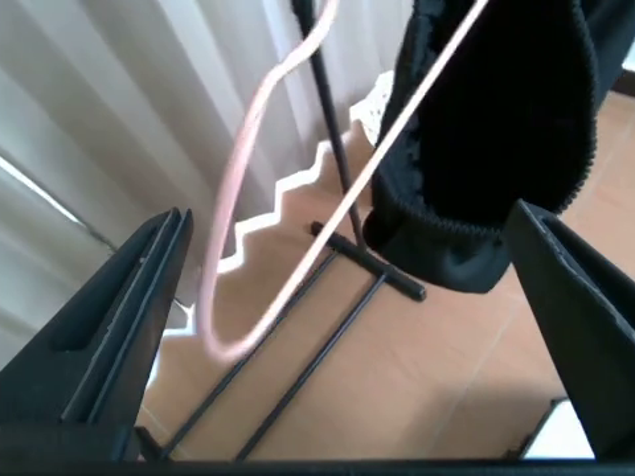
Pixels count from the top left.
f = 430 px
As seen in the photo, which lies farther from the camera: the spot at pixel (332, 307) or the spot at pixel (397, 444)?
The spot at pixel (332, 307).
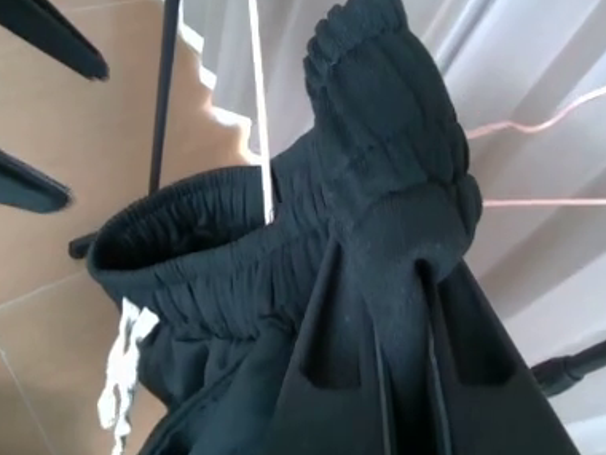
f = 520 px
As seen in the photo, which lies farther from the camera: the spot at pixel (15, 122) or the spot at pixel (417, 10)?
The spot at pixel (15, 122).
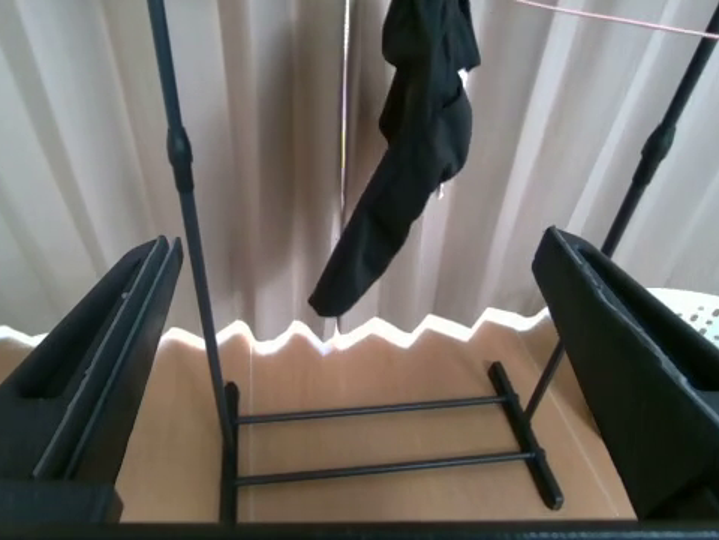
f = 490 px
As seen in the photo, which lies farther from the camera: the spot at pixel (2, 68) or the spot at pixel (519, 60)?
The spot at pixel (519, 60).
